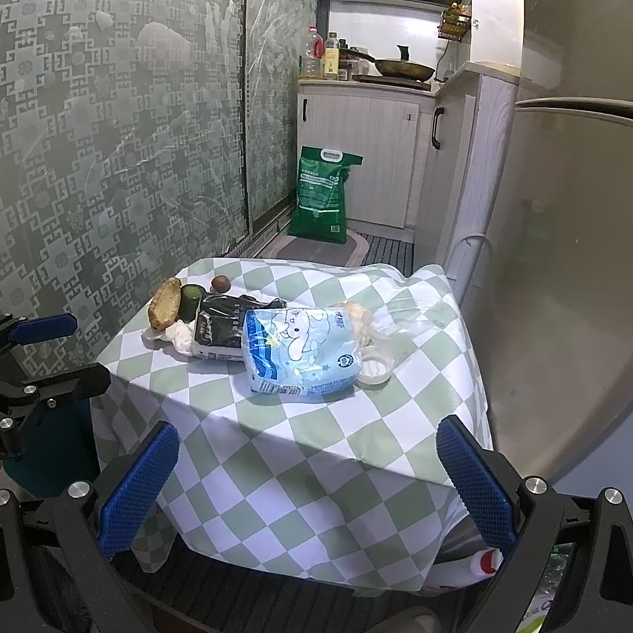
Robot gripper fingers open to 20 cm: is the blue-and-white tissue pack too wide to fit between them?
Answer: No
Which way does the blue-and-white tissue pack have to go in the picture to reach the green-and-white checked cloth at pixel (334, 487)? Up or down?
Answer: Down
